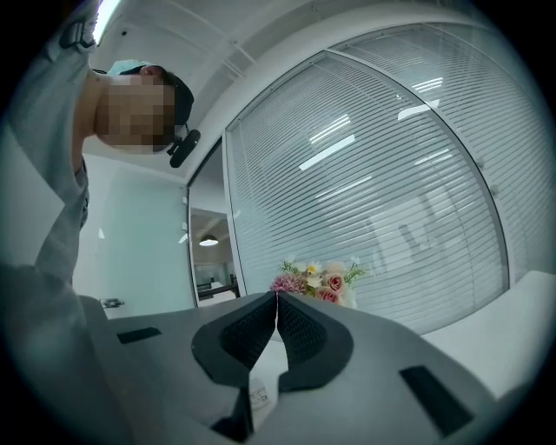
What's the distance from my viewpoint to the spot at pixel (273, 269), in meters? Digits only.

0.574

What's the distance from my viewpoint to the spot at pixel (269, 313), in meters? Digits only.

0.090

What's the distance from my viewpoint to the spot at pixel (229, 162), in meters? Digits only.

0.888

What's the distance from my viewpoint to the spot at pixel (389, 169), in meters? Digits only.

0.334

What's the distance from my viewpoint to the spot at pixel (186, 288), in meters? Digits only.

1.131

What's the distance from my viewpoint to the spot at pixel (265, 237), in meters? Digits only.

0.619

